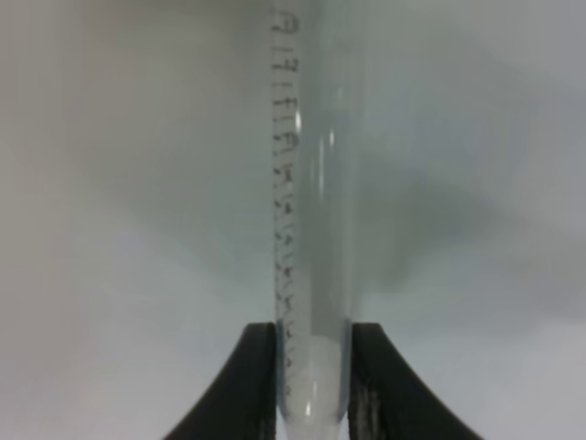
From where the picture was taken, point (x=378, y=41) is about 12.5 cm away.
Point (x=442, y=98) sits 12.5 cm from the camera.
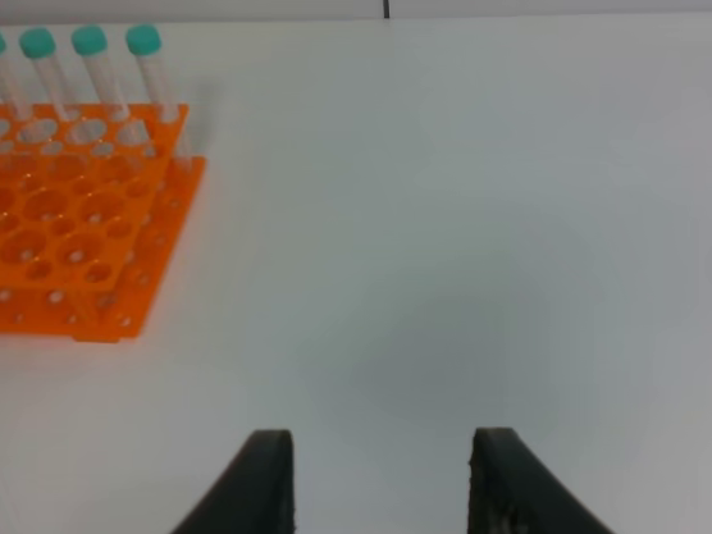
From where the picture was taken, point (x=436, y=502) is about 37.1 cm away.
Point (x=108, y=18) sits 72.3 cm from the camera.
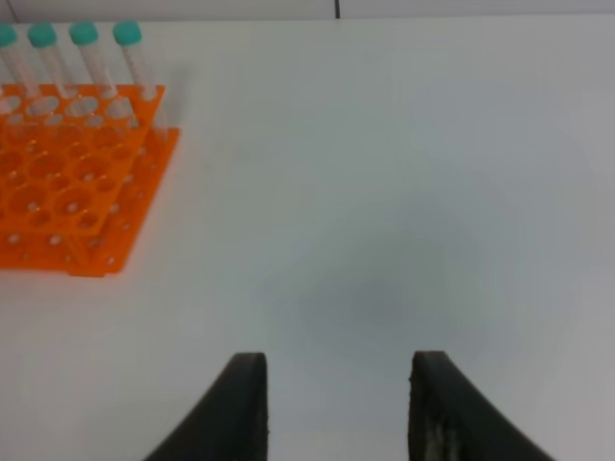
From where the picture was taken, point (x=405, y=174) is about 50.1 cm away.
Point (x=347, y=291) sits 43.1 cm from the camera.
